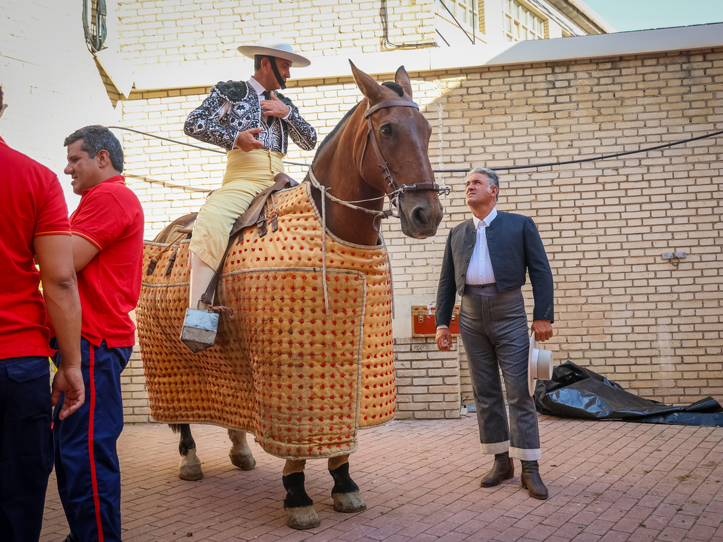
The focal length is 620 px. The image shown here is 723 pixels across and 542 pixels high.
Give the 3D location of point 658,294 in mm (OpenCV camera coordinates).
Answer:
(3357, 264, 6877)

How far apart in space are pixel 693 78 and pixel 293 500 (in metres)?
6.30

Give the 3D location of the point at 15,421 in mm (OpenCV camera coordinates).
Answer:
(-1180, 514, 2140)

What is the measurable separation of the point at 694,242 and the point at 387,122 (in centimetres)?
510

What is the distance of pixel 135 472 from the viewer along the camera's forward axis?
5045mm

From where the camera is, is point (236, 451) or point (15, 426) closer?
point (15, 426)

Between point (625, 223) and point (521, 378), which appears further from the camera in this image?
point (625, 223)

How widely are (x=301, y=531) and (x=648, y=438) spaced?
3.46 meters

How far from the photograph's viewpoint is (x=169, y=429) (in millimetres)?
6674

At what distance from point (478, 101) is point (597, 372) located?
3390 mm

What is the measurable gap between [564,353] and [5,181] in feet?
20.2

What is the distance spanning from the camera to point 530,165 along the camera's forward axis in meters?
7.00

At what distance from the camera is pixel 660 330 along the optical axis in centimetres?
687

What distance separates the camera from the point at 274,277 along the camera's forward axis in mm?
3492

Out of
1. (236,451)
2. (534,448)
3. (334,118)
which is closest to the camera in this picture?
(534,448)

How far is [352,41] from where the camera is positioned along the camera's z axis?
7.20 meters

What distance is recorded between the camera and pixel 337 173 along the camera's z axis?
11.7 ft

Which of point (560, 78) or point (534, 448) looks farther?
point (560, 78)

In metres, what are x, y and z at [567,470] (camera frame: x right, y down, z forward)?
(1.54, 1.49, 4.56)

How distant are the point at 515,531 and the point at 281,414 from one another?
1.45 m

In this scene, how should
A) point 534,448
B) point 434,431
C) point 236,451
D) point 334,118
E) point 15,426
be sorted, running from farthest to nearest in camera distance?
point 334,118, point 434,431, point 236,451, point 534,448, point 15,426

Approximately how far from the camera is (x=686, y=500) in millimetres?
3806

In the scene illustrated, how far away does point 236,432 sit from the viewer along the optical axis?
4901mm
